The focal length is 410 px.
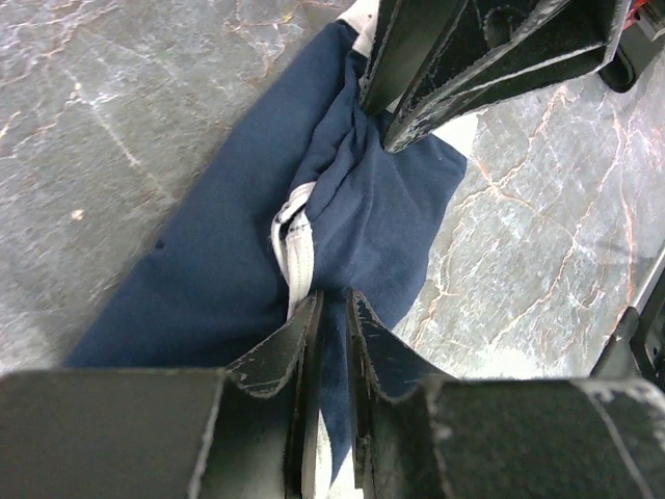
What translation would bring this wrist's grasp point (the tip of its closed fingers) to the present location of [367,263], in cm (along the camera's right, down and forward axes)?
(1.3, -1.4, 0.8)

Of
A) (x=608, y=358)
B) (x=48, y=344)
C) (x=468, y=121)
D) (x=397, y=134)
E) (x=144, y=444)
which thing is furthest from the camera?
(x=608, y=358)

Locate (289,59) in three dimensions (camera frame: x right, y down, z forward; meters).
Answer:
(-0.019, -0.075, 0.159)

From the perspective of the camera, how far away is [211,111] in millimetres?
140

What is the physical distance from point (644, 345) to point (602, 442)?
1.028 feet

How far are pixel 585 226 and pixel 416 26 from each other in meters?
0.203

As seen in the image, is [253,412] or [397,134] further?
[397,134]

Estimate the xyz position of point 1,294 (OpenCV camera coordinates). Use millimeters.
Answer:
(-88, 11, 106)

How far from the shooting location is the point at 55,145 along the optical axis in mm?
115

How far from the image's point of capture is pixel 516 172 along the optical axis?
23.1 centimetres

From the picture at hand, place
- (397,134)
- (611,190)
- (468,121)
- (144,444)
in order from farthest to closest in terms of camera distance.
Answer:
(611,190)
(468,121)
(397,134)
(144,444)

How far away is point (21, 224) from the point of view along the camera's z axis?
0.358 feet

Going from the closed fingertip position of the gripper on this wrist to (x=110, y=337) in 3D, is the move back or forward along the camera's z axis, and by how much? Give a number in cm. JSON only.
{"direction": "back", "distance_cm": 3.5}

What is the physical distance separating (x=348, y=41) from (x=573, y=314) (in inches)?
8.06

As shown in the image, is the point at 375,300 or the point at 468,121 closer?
the point at 375,300

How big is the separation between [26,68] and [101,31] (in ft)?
0.080

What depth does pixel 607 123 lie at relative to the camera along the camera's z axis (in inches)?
11.68

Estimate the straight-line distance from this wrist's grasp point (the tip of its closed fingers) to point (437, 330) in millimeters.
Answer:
63

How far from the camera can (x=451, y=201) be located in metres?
0.200

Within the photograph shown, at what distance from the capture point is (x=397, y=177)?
167 mm

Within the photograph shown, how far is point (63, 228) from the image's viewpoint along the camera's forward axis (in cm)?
11.4

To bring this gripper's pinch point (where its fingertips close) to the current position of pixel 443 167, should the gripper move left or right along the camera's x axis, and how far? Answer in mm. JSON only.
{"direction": "right", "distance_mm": 48}

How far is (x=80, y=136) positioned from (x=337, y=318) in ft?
0.326

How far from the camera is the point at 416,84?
13.1 centimetres

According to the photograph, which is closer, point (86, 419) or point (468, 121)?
point (86, 419)

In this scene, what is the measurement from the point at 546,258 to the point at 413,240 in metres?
0.115

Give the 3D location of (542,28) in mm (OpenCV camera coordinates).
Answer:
(60, -66, 119)
